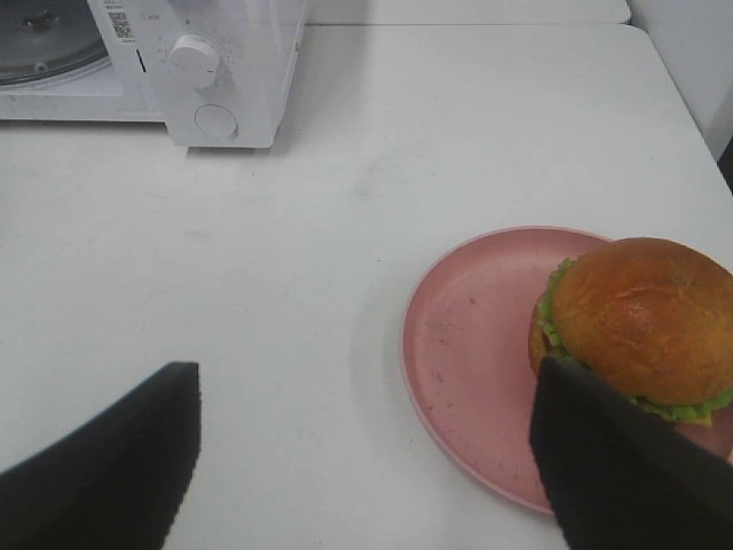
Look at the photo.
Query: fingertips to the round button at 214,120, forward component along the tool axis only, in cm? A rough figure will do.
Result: About 41cm
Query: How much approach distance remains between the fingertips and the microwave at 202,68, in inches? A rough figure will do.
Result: About 14in
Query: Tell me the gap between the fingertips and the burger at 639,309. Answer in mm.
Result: About 229mm
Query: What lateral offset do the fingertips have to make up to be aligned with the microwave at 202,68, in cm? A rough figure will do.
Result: Left 12cm
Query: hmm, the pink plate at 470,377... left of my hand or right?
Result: Right
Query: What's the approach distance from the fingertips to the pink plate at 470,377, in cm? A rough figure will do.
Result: About 22cm
